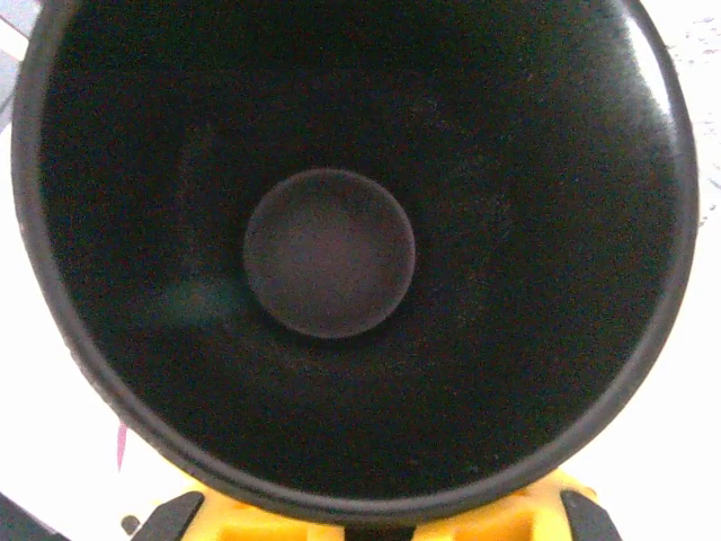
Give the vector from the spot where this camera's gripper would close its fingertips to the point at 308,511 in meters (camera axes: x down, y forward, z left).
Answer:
(-0.006, -0.039, 0.007)

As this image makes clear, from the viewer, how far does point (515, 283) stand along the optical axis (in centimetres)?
9.3

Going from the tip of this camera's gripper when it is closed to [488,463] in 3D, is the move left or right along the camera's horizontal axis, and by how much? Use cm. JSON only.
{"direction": "right", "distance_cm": 1.8}

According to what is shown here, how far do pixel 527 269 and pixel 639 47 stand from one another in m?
0.043

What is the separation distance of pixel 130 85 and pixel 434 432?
2.98 inches

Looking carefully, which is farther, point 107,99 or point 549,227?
point 549,227

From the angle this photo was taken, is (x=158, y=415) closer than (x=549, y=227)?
Yes

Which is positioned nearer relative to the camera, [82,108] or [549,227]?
[82,108]

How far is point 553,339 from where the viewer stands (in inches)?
3.02

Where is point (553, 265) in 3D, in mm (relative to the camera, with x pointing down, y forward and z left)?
(-2, 85, -37)

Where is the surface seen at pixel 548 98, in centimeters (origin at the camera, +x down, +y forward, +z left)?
(-3.2, 8.0, -3.4)

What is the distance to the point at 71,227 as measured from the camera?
0.200 feet

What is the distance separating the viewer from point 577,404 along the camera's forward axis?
0.063m

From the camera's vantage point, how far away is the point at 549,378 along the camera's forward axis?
0.233ft

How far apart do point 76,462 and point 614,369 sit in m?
0.658

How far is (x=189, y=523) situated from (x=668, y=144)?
0.272 feet

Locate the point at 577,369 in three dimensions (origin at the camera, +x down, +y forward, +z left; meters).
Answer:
(0.015, 0.068, -0.034)

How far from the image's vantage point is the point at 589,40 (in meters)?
0.068

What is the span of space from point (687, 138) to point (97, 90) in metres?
0.085

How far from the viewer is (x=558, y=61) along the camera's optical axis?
0.074 m

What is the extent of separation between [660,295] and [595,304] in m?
0.011

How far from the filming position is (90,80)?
0.205ft

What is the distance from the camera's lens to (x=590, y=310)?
0.073m

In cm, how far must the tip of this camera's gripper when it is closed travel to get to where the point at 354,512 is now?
3.9
